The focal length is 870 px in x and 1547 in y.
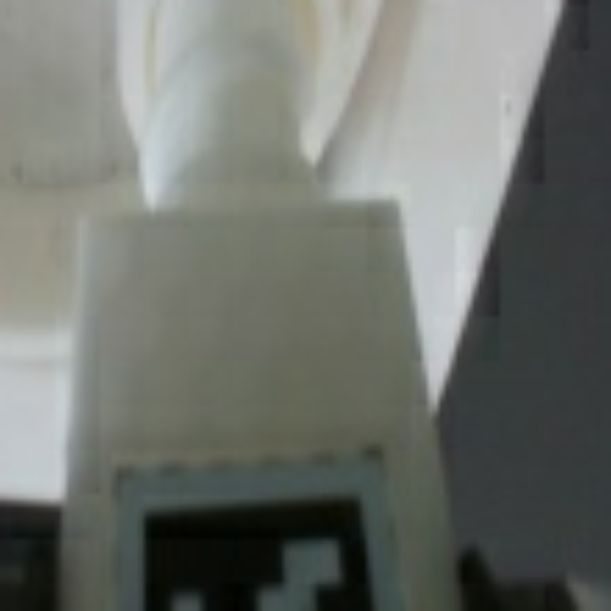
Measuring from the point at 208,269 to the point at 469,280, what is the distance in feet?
0.252

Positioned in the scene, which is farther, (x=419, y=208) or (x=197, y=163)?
(x=419, y=208)

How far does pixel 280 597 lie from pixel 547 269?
13.7 centimetres

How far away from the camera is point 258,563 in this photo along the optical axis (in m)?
0.074

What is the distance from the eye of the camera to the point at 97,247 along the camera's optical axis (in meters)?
0.083

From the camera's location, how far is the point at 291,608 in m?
0.073

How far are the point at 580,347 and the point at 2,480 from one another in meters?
0.129

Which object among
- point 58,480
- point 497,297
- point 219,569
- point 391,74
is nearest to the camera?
point 219,569

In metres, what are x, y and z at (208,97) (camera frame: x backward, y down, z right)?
(-0.094, -0.013, -0.010)

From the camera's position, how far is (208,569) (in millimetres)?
73

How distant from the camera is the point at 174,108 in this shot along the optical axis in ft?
0.314

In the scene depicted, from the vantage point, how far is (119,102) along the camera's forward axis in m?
0.155

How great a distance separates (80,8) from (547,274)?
0.352ft

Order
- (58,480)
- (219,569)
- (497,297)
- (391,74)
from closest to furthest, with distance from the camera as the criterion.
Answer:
(219,569)
(391,74)
(58,480)
(497,297)

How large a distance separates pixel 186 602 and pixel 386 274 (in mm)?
27

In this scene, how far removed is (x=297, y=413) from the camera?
0.080 metres

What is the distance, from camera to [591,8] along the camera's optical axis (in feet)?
0.556

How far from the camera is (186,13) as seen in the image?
0.103 m

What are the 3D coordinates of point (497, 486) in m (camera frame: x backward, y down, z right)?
(-0.228, 0.025, 0.047)

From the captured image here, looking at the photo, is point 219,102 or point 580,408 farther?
point 580,408

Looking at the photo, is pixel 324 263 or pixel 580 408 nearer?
pixel 324 263

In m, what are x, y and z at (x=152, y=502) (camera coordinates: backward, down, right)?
(-0.075, 0.009, -0.013)

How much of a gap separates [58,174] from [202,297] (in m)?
0.086
